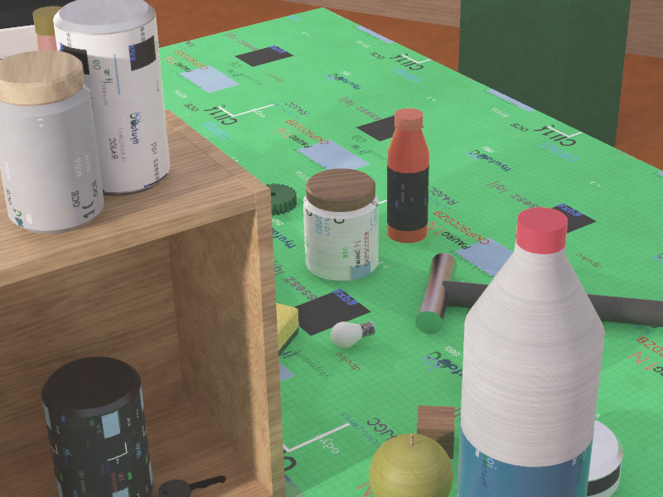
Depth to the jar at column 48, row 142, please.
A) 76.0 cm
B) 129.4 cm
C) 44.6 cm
A)
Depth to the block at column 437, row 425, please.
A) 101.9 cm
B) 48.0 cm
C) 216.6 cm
A)
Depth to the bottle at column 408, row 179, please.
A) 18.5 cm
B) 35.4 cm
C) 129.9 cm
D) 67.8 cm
C)
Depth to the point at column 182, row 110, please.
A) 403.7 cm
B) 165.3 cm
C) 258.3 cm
B)
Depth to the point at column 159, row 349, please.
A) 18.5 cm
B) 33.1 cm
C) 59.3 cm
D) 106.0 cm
D)
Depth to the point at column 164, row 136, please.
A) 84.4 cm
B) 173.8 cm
A)
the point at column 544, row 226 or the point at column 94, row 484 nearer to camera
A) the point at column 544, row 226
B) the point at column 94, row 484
A)
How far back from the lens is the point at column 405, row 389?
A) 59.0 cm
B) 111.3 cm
B)
